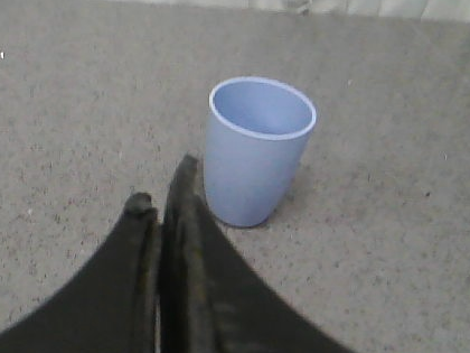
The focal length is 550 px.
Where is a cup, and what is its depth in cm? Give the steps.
Pixel: (261, 119)
Edges: (251, 225), (265, 78)
Apparent size = √((265 − 251)² + (225 − 78)²) = 148 px
True size ≈ 11.7 cm
Distance = focal length × true size ÷ apparent size = 550 × 11.7 ÷ 148 = 43.5 cm
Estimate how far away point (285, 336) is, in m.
0.069
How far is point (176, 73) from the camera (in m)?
0.628
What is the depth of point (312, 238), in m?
0.443
